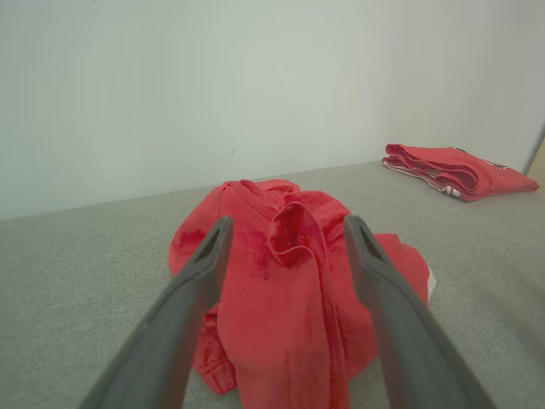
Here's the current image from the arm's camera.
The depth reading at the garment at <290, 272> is 15.4 cm.
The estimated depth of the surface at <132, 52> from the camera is 43.5 cm.
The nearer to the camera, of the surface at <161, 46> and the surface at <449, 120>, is the surface at <161, 46>.
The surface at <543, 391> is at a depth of 15.7 cm.
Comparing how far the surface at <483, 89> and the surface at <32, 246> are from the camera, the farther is the surface at <483, 89>.
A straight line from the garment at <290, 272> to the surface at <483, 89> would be 96.9 cm long.
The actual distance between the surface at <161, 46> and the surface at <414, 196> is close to 45.4 cm.
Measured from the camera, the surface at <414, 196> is 37.5 cm away.
